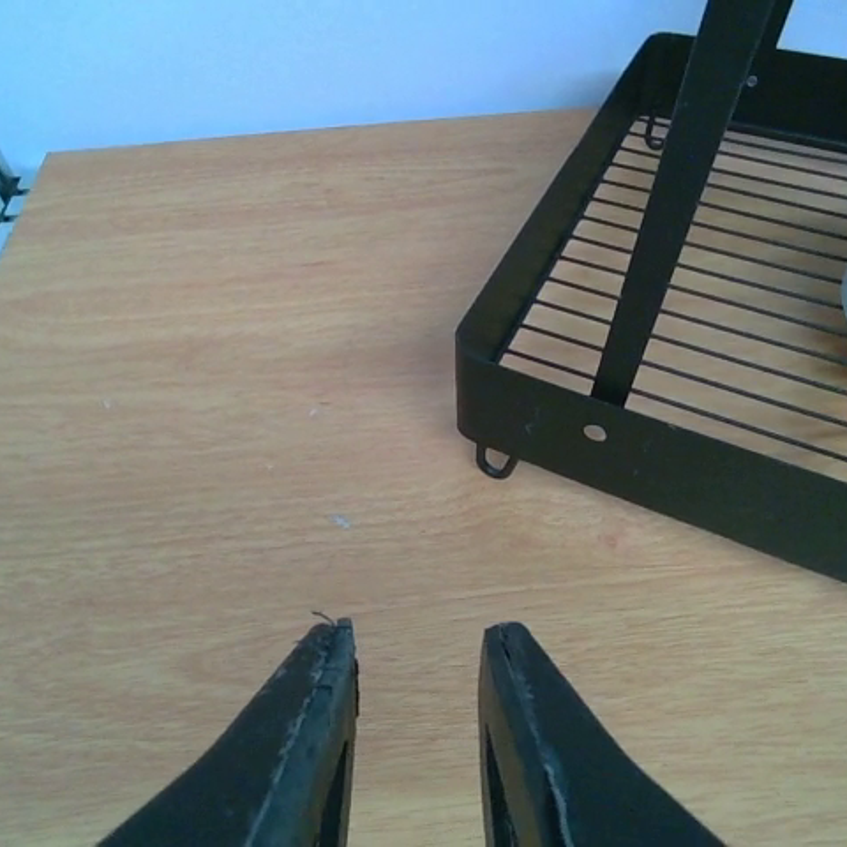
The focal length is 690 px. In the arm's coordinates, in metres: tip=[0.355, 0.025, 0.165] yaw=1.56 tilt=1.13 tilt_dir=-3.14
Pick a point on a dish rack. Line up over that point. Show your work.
Dish rack: pixel (703, 413)
Spot straight below the gripper: (437, 837)
Error right in the image ≈ 0.120 m
Error up in the image ≈ 0.162 m
Image right, in the arm's axes = (cos(yaw), sin(yaw)) = (cos(1.56), sin(1.56)) = (0.011, 1.000)
Image up, in the arm's axes = (-sin(yaw), cos(yaw)) = (-1.000, 0.011)
Move = error right × image right + error up × image up = 0.120 × (0.011, 1.000) + 0.162 × (-1.000, 0.011) = (-0.161, 0.122) m
Target = tip + move = (0.355, 0.025) + (-0.161, 0.122) = (0.194, 0.147) m
Length of the move = √((-0.161)² + 0.122²) = 0.202 m
Lined up already (within 0.02 m)? 0.202 ≥ 0.02, so no
